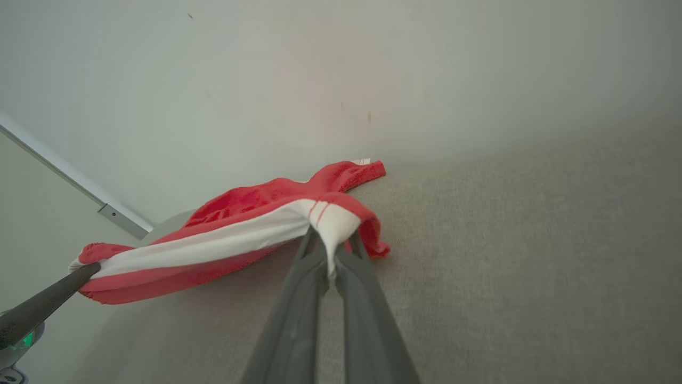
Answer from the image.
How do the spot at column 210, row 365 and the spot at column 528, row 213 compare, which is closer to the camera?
Looking at the spot at column 210, row 365 and the spot at column 528, row 213, what sits nearer the lens is the spot at column 528, row 213.
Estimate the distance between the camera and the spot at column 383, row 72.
The spot at column 383, row 72 appears at a camera distance of 32.3 centimeters.
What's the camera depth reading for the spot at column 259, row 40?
The spot at column 259, row 40 appears at a camera distance of 34.7 centimeters.
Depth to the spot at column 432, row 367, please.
The z-distance from the camera to the spot at column 432, row 367 is 14.2 centimeters.
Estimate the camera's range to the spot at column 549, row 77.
The depth of the spot at column 549, row 77 is 26.9 centimeters.
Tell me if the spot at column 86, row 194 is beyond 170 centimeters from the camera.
no
